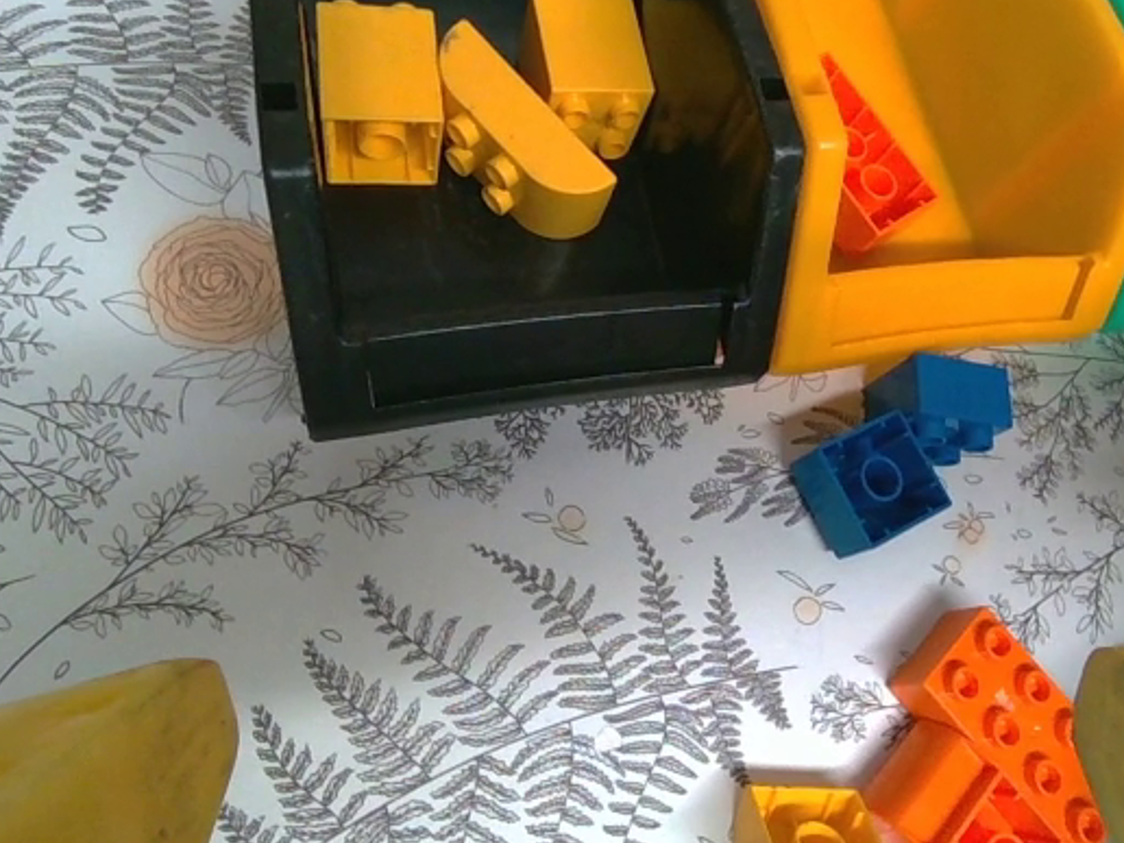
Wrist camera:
If this photo were flipped horizontally, left to right, would the yellow lego at x=582, y=59 be on the right or left side of the blue brick at x=870, y=484? -> right
If the arm must stay on the far side of the yellow lego at x=582, y=59 from the blue brick at x=870, y=484, which side of the yellow lego at x=582, y=59 should it be on, right or left? -> left
